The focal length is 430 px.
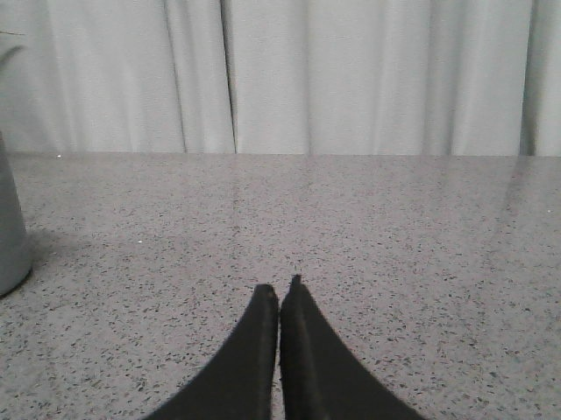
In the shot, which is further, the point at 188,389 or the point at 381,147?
the point at 381,147

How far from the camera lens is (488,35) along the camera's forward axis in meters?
0.538

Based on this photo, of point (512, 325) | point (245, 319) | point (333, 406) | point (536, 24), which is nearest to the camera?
point (333, 406)

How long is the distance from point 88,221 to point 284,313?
350 millimetres

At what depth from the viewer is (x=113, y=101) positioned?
0.586 metres

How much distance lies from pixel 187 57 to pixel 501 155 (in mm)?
448

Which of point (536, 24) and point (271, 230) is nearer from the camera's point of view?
point (271, 230)

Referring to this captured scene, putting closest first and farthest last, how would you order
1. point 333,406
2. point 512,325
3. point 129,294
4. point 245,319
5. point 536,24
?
1. point 333,406
2. point 245,319
3. point 512,325
4. point 129,294
5. point 536,24

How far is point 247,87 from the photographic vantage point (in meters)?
0.571

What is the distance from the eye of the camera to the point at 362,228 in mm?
386

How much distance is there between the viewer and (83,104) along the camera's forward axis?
592mm

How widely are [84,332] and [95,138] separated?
41.3cm

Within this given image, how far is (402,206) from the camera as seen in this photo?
0.436 meters

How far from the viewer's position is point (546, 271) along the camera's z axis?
0.320 meters

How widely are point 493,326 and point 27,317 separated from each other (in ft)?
0.932

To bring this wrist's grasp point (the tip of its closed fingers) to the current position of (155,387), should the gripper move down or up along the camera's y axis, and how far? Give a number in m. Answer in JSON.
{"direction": "down", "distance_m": 0.064}

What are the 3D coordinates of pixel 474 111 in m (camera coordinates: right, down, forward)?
(0.257, -0.108, 0.578)

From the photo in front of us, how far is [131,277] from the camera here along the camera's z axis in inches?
12.24

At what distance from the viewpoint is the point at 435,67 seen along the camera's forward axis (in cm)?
58.0

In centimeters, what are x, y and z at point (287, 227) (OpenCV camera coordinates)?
(0.6, 3.2, 38.7)

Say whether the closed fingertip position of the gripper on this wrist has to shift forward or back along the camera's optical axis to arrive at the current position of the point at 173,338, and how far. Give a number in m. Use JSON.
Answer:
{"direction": "forward", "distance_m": 0.134}

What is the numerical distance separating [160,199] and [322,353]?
39.3 centimetres

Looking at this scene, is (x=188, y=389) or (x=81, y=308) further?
(x=81, y=308)

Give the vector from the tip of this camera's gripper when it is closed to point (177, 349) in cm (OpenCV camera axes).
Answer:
(-5.7, 5.4, 12.6)

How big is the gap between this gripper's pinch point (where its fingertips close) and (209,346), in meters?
0.144

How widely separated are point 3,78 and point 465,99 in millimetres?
612

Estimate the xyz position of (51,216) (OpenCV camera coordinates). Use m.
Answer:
(-0.218, 0.023, 0.413)
